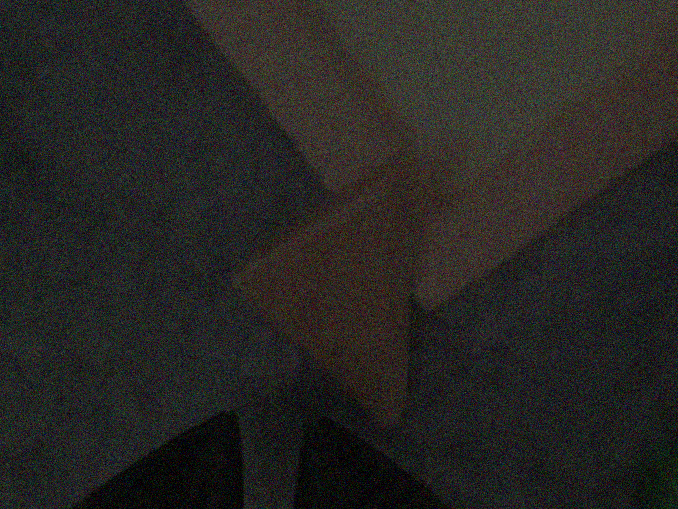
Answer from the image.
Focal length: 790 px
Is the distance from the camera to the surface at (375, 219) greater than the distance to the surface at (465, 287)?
no

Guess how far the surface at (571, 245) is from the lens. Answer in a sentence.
Its depth is about 12.2cm.

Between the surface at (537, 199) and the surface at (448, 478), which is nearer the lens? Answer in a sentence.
I'd say the surface at (537, 199).

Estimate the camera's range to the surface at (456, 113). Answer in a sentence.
It's roughly 11.4cm from the lens.

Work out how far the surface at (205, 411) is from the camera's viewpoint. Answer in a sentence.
It's 12.7cm away.

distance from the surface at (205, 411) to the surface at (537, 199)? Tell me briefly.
6.1cm

